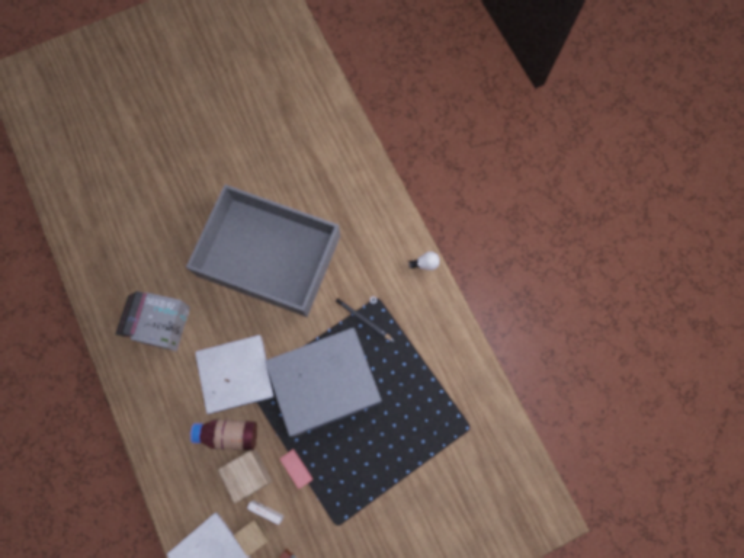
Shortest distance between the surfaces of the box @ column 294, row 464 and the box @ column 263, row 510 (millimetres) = 46
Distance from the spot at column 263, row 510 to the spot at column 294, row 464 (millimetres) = 81
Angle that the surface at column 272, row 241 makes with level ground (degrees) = 0
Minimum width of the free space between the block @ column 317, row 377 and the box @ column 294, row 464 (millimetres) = 21
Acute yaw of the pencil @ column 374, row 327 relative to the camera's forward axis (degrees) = 54
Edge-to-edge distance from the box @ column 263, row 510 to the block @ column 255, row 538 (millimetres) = 10
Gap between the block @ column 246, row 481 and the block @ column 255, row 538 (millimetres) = 36
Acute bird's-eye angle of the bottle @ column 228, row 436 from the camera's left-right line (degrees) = 3
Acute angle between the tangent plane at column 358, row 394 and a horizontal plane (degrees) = 0
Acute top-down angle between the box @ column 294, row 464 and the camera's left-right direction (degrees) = 55
